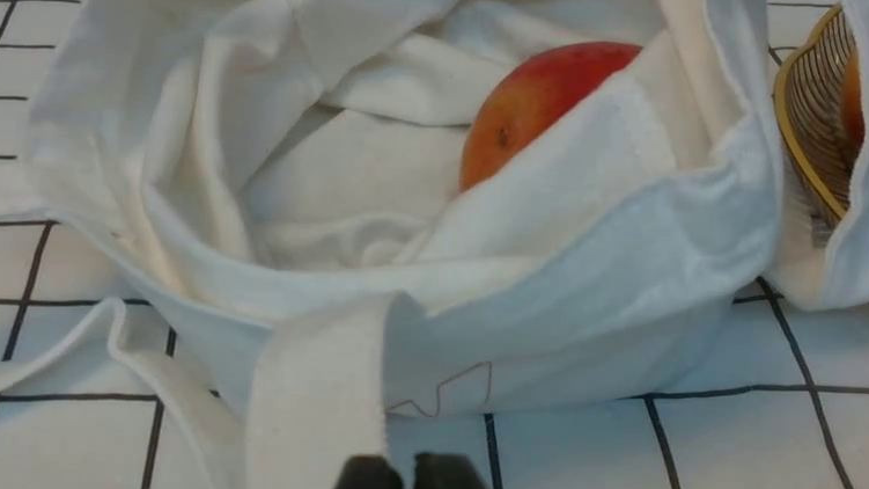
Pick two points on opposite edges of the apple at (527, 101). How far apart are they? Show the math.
True size ~ 5.5 cm
Opposite edges: (460, 157), (602, 41)
Size in pixels = sqrt((602 - 460)**2 + (157 - 41)**2) = 183 px
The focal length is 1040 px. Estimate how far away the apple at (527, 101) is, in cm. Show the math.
Distance = focal length * true size / size in pixels = 1040 * 5.5 / 183 = 31.3 cm
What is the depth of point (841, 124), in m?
0.372
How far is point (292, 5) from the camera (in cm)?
35.1
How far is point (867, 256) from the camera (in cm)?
26.0
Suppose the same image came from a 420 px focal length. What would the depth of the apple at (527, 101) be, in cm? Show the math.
Distance = focal length * true size / size in pixels = 420 * 5.5 / 183 = 12.6 cm
